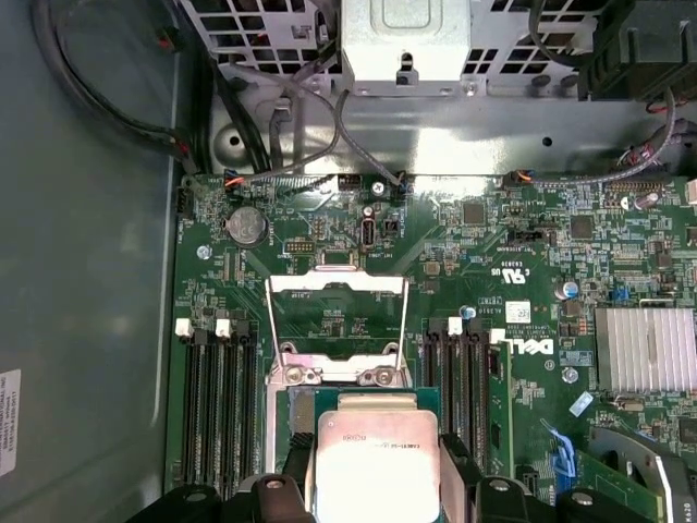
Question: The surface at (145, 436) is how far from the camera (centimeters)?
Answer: 20.8 cm

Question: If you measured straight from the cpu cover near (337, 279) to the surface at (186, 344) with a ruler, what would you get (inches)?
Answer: 3.8 in

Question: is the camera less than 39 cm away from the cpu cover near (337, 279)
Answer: yes

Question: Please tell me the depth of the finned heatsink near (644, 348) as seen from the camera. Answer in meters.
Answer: 0.217 m

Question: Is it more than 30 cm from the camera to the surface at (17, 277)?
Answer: no

